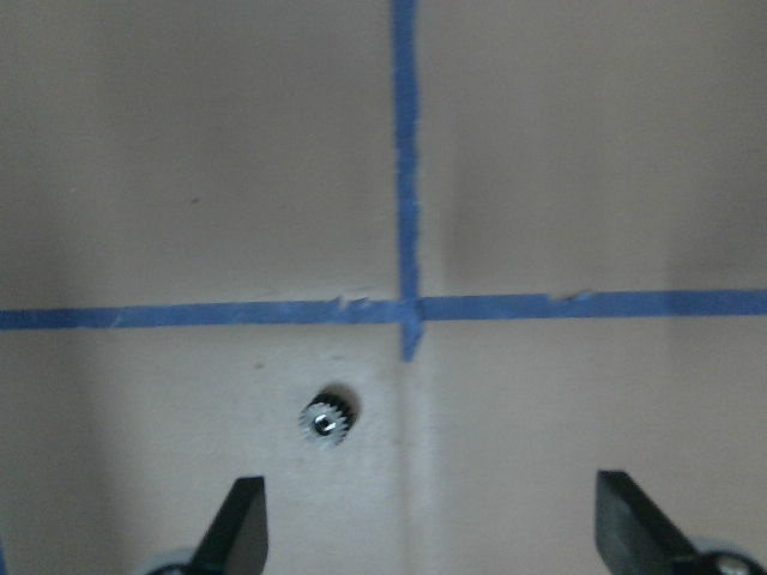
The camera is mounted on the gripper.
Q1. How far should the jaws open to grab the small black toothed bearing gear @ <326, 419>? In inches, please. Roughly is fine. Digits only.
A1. 1

